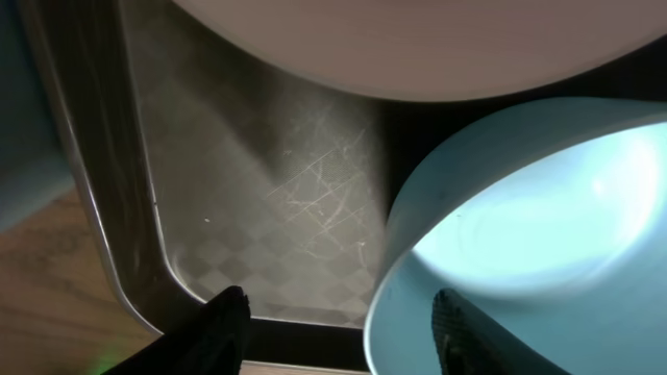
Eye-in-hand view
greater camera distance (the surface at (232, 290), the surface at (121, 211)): surface at (121, 211)
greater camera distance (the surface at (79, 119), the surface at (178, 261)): surface at (178, 261)
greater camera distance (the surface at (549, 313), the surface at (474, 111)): surface at (549, 313)
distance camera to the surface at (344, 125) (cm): 11
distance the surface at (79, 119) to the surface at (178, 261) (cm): 7
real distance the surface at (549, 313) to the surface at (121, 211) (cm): 17
